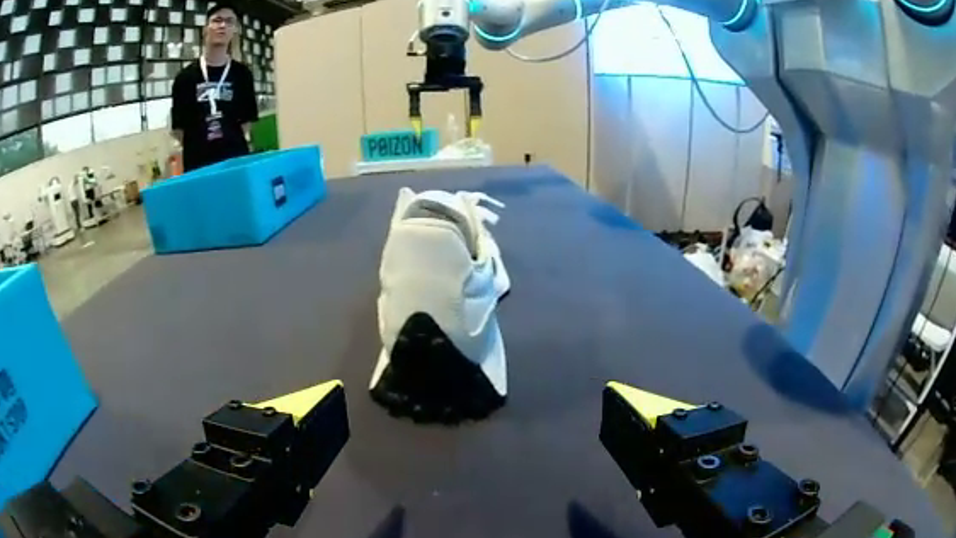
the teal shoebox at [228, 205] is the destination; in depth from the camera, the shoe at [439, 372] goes farther
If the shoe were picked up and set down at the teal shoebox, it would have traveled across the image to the left.
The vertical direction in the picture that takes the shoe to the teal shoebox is up.
